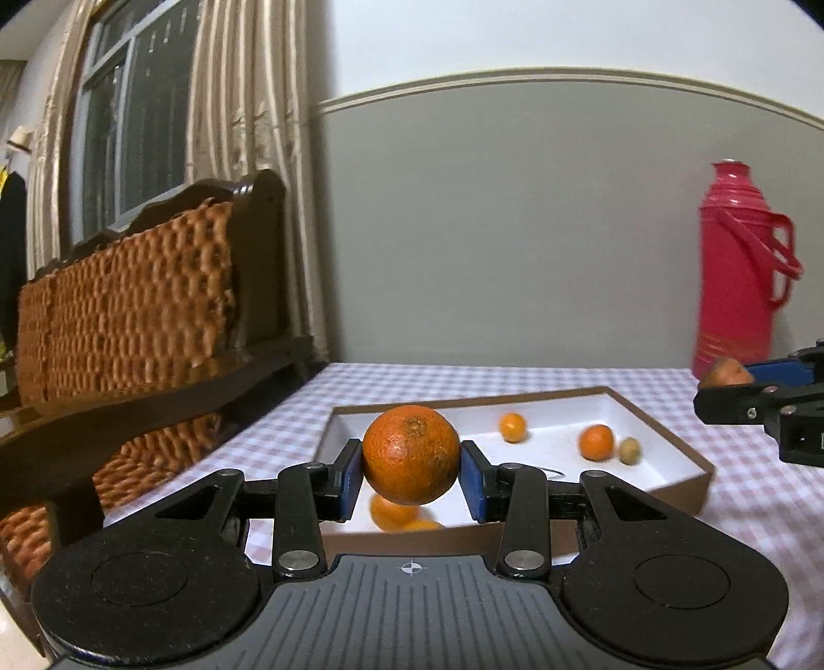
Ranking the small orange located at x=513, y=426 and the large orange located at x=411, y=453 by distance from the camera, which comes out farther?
the small orange

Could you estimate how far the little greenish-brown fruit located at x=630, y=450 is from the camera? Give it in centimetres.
33.3 cm

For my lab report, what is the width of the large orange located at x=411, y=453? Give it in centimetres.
3.5 cm

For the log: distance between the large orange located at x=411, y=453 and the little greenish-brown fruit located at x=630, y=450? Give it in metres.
0.306 m

